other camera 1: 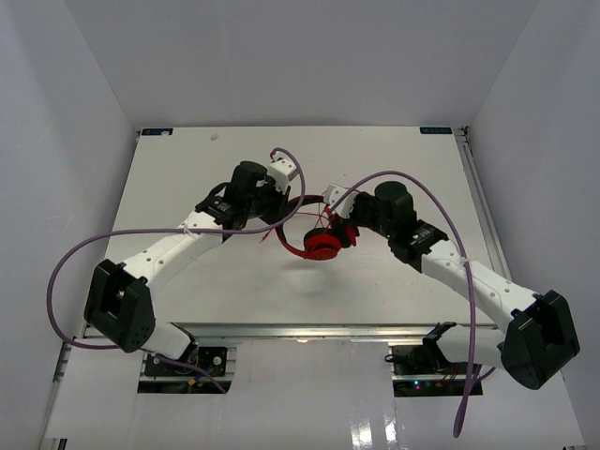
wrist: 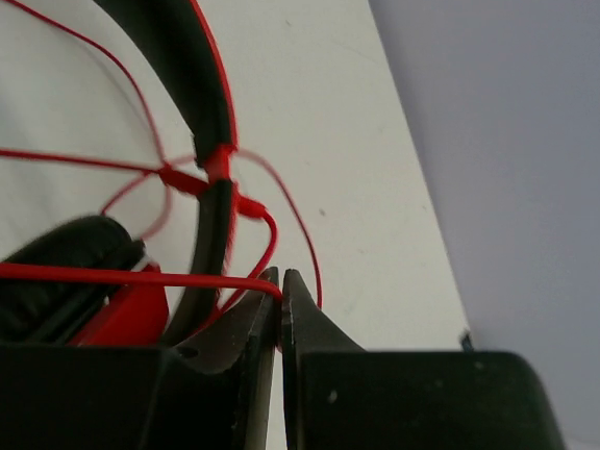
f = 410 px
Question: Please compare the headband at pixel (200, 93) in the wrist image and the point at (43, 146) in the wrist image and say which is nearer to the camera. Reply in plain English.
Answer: The headband at pixel (200, 93) in the wrist image, it seems.

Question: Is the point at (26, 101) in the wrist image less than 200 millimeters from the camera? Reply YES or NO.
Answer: NO.

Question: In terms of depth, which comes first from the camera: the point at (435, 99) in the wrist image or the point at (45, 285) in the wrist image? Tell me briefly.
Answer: Looks like the point at (45, 285) in the wrist image.

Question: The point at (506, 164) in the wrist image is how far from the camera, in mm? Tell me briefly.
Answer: Approximately 508 millimeters.

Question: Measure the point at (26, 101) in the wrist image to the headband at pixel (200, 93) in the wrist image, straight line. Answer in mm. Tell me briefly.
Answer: Straight line: 203 millimeters.

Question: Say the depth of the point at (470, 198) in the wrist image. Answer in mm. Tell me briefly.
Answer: Approximately 555 millimeters.

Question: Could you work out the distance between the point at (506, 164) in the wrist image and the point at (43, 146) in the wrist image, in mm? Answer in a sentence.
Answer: It comes to 491 millimeters.

